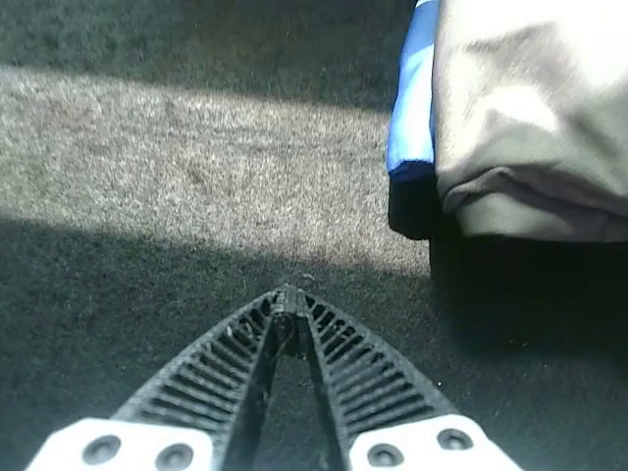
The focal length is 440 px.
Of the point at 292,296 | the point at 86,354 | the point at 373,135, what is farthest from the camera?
the point at 373,135

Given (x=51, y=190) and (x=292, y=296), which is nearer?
(x=292, y=296)

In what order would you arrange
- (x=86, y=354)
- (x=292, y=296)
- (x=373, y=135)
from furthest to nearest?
(x=373, y=135) > (x=86, y=354) > (x=292, y=296)

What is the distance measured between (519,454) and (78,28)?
0.282 meters

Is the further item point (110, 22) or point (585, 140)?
point (110, 22)

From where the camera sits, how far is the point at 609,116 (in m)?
0.128

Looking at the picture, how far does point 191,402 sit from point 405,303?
12.3 centimetres

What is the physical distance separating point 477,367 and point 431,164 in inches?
3.48

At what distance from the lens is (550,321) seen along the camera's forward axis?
0.196 m

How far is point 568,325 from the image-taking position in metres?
0.195

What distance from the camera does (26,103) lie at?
21.1 cm

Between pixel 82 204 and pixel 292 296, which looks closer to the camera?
pixel 292 296

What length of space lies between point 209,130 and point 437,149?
110 mm

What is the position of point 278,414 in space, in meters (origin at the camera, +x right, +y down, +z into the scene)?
(-0.012, 0.071, 0.172)

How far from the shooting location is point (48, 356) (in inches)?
6.75

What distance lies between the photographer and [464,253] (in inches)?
8.01

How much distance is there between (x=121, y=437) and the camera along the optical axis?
0.246 ft

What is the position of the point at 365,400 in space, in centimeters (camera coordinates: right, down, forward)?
(1.1, 3.4, 8.9)

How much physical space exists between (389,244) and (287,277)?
0.048 meters

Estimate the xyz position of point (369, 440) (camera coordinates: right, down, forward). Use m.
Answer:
(0.010, 0.036, 0.076)

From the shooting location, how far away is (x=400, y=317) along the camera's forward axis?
191 mm

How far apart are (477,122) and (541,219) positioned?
3.8 cm

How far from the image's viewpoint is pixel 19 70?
218 millimetres
